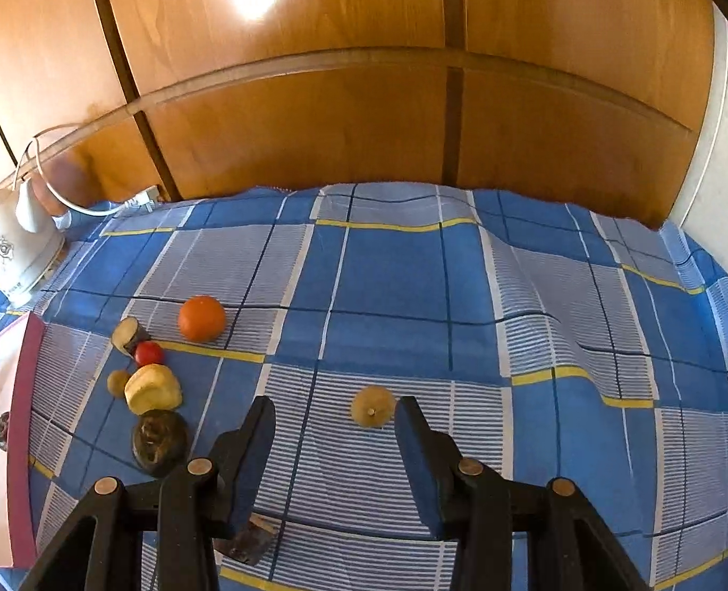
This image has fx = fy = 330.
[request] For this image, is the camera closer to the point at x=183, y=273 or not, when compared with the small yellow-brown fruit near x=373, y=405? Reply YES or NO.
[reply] NO
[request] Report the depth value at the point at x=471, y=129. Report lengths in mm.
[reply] 317 mm
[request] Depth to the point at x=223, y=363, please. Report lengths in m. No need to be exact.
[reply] 0.23 m
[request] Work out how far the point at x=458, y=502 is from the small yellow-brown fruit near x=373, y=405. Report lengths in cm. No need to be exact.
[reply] 12 cm
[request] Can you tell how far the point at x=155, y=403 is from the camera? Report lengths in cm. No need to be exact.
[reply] 19 cm
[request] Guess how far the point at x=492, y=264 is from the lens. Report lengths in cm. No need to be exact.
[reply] 25 cm
